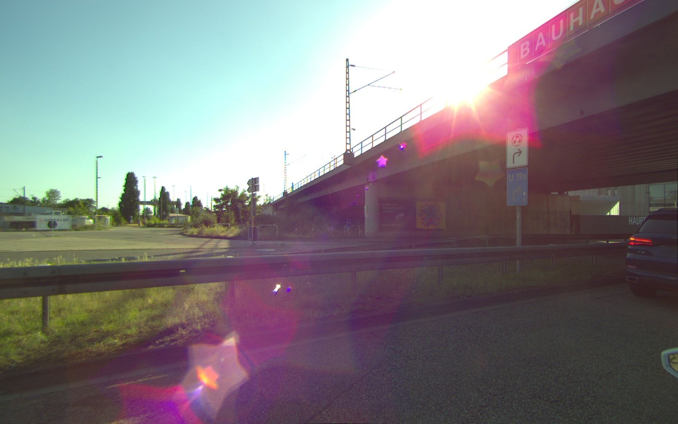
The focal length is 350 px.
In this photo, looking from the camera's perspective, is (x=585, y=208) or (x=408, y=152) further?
(x=585, y=208)

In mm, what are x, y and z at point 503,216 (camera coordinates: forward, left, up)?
(37523, -17478, -141)

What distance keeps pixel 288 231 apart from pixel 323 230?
2934mm

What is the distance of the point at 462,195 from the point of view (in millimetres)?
35147

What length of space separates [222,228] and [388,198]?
1468cm

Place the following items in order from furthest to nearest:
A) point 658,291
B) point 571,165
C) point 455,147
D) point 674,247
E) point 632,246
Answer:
point 571,165
point 455,147
point 658,291
point 632,246
point 674,247

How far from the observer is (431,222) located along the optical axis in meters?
33.3

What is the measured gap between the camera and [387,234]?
2694 cm

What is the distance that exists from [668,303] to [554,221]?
40090 mm

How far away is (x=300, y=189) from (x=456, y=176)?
35.7m

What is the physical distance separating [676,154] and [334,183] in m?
31.5

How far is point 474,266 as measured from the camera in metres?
8.77

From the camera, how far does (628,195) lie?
68.5 meters

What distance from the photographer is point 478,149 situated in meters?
18.7

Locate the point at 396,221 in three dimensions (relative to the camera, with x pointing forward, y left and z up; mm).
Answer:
(31610, -4979, -631)

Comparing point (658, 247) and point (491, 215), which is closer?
point (658, 247)

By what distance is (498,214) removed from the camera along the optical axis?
37.2 meters

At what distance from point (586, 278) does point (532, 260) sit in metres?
1.80

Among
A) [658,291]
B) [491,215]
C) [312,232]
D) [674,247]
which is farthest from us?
[491,215]

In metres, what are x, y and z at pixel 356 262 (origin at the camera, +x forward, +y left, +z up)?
(5.46, -0.24, -0.72)

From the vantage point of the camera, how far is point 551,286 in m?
7.54

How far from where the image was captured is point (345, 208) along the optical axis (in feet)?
250

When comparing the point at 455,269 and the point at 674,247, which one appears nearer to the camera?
the point at 674,247
